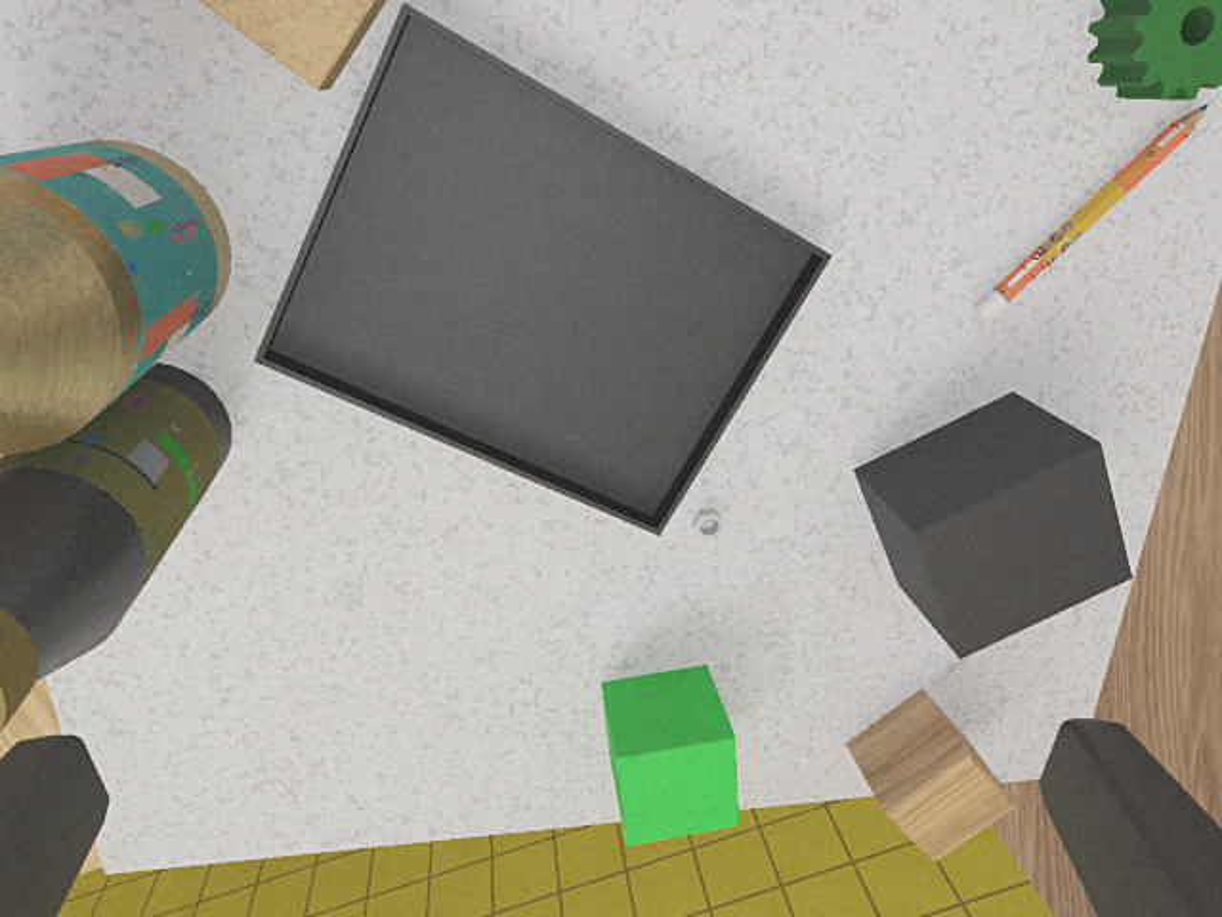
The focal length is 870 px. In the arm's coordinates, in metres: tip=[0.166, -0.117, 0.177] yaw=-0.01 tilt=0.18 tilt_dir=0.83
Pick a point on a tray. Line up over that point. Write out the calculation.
Tray: at (533, 281)
Where the gripper would land: (511, 314)
Error right in the picture ~ 0.007 m
Error up in the picture ~ 0.010 m
Picture right, in the arm's axes = (cos(yaw), sin(yaw)) = (cos(-0.01), sin(-0.01)) = (1.000, -0.010)
Picture up, in the arm's axes = (-sin(yaw), cos(yaw)) = (0.010, 1.000)
Move = error right * picture right + error up * picture up = 0.007 * (1.000, -0.010) + 0.010 * (0.010, 1.000) = (0.007, 0.010) m
Target = tip + move = (0.166, -0.117) + (0.007, 0.010) = (0.173, -0.107) m
Distance to move = sqrt(0.007**2 + 0.010**2) = 0.012 m
Lined up already (within 0.02 m)? 0.012 < 0.02, so yes
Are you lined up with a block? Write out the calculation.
Block: at (671, 755)
Where the gripper would land: (511, 314)
Error right in the picture ~ 0.045 m
Error up in the picture ~ -0.148 m
Picture right, in the arm's axes = (cos(yaw), sin(yaw)) = (cos(-0.01), sin(-0.01)) = (1.000, -0.010)
Picture up, in the arm's axes = (-sin(yaw), cos(yaw)) = (0.010, 1.000)
Move = error right * picture right + error up * picture up = 0.045 * (1.000, -0.010) + (-0.148) * (0.010, 1.000) = (0.044, -0.148) m
Target = tip + move = (0.166, -0.117) + (0.044, -0.148) = (0.210, -0.265) m
Distance to move = sqrt(0.044**2 + (-0.148)**2) = 0.154 m
Lined up (within 0.02 m)? 0.154 >= 0.02, so no
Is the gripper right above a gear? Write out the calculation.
Gear: at (1158, 50)
Where the gripper would land: (511, 314)
Error right in the picture ~ 0.188 m
Error up in the picture ~ 0.074 m
Picture right, in the arm's axes = (cos(yaw), sin(yaw)) = (cos(-0.01), sin(-0.01)) = (1.000, -0.010)
Picture up, in the arm's axes = (-sin(yaw), cos(yaw)) = (0.010, 1.000)
Move = error right * picture right + error up * picture up = 0.188 * (1.000, -0.010) + 0.074 * (0.010, 1.000) = (0.189, 0.072) m
Target = tip + move = (0.166, -0.117) + (0.189, 0.072) = (0.355, -0.045) m
Distance to move = sqrt(0.189**2 + 0.072**2) = 0.202 m
Lined up (within 0.02 m)? 0.202 >= 0.02, so no
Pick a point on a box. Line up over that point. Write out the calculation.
Box: at (997, 522)
Where the gripper would land: (511, 314)
Error right in the picture ~ 0.147 m
Error up in the picture ~ -0.061 m
Picture right, in the arm's axes = (cos(yaw), sin(yaw)) = (cos(-0.01), sin(-0.01)) = (1.000, -0.010)
Picture up, in the arm's axes = (-sin(yaw), cos(yaw)) = (0.010, 1.000)
Move = error right * picture right + error up * picture up = 0.147 * (1.000, -0.010) + (-0.061) * (0.010, 1.000) = (0.146, -0.062) m
Target = tip + move = (0.166, -0.117) + (0.146, -0.062) = (0.312, -0.179) m
Distance to move = sqrt(0.146**2 + (-0.062)**2) = 0.159 m
Lined up already (within 0.02 m)? 0.159 >= 0.02, so no
